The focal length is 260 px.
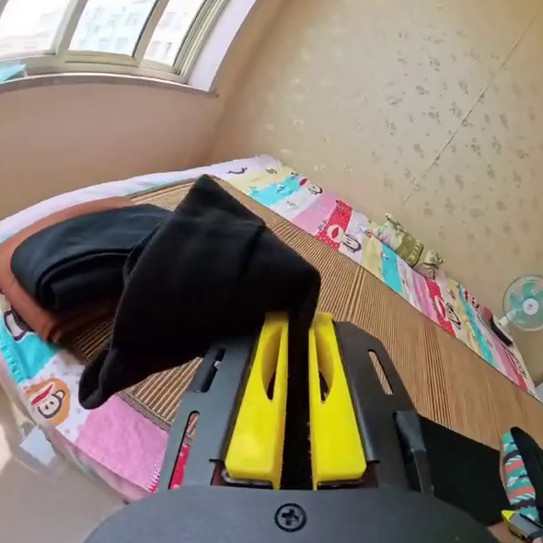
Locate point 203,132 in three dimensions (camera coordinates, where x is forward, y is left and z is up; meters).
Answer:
(1.822, 0.523, 1.050)

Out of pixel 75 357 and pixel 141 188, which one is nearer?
pixel 75 357

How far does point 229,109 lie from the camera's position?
1.89 meters

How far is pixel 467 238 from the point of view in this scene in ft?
5.10

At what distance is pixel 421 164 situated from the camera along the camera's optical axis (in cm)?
153.1

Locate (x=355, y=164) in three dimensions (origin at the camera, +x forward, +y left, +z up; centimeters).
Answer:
(171.5, -57.0, 77.5)

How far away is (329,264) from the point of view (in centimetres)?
98.4

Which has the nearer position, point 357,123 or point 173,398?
point 173,398

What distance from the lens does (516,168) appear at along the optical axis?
1.23 metres

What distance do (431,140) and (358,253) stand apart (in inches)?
41.43

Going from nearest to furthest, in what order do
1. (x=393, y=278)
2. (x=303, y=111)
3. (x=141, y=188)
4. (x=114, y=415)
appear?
1. (x=114, y=415)
2. (x=141, y=188)
3. (x=393, y=278)
4. (x=303, y=111)

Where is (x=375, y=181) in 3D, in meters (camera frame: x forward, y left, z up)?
(1.705, -0.716, 0.656)

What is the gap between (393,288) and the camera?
1108 millimetres

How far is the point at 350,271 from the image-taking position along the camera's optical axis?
102.5 cm

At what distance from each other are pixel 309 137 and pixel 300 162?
196 mm

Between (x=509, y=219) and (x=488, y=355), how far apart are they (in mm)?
1061

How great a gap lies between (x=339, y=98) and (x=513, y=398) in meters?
2.12

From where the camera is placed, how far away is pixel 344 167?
175.2cm

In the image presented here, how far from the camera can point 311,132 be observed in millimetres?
1746

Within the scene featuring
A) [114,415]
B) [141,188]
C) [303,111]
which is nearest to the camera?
[114,415]

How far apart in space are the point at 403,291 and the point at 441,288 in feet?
1.79

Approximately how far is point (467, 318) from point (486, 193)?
90.8 centimetres

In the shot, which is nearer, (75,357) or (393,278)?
(75,357)
